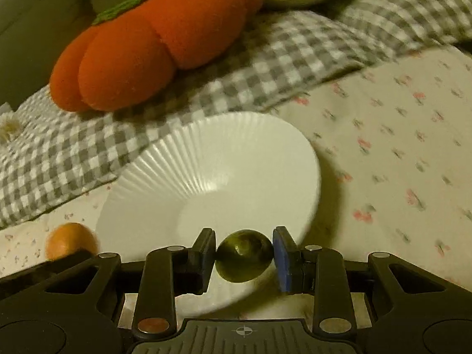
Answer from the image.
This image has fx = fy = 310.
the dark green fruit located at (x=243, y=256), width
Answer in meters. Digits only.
0.026
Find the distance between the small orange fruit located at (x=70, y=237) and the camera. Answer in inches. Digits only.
6.9
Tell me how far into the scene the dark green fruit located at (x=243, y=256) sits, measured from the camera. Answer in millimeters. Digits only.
124
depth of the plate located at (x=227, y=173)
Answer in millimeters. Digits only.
299
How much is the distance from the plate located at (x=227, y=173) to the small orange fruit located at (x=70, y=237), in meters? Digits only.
0.162
